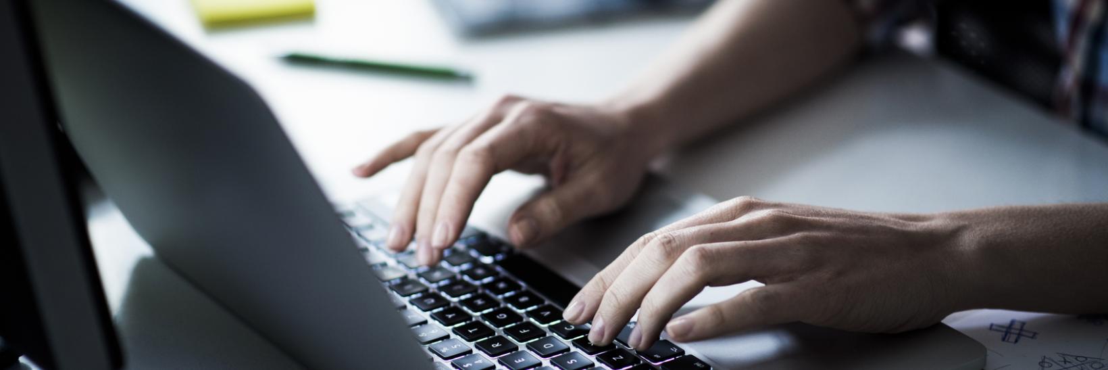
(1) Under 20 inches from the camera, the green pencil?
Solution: no
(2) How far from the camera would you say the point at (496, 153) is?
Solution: 33.4 inches
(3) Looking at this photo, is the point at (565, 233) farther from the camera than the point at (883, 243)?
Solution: yes
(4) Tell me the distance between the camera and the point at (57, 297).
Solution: 23.3 inches
